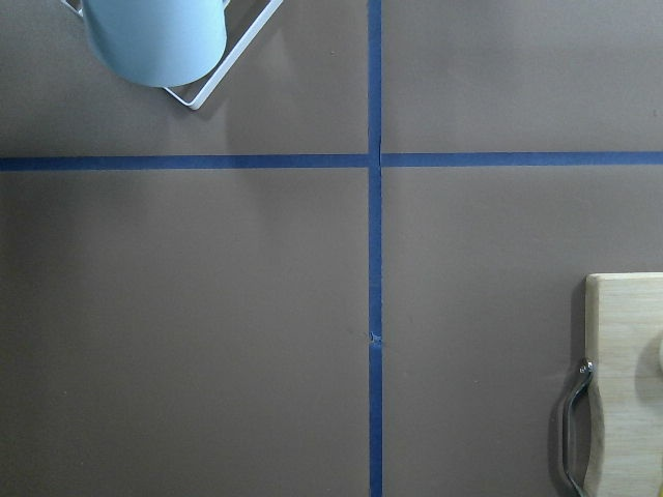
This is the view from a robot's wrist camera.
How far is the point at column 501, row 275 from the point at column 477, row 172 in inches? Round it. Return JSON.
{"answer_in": 3}
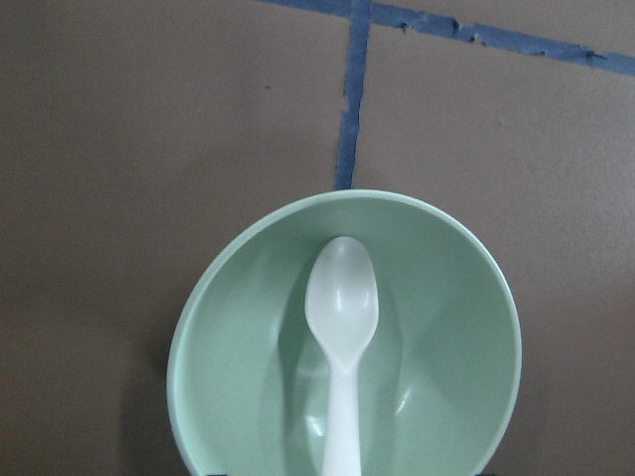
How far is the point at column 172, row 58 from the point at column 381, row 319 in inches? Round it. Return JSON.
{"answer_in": 6}
